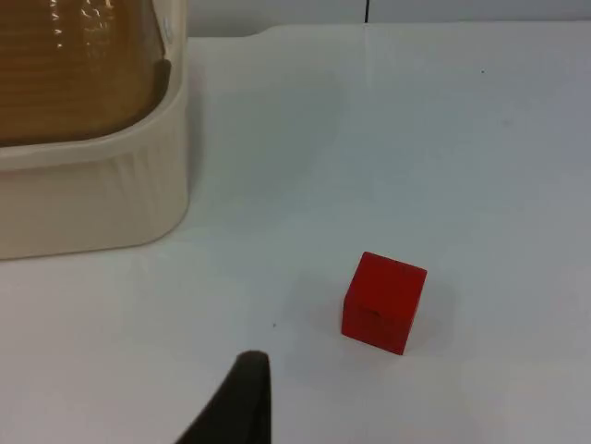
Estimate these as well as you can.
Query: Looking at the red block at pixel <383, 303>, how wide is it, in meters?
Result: ~0.050m
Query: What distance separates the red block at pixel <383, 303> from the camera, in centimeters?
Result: ~39.5cm
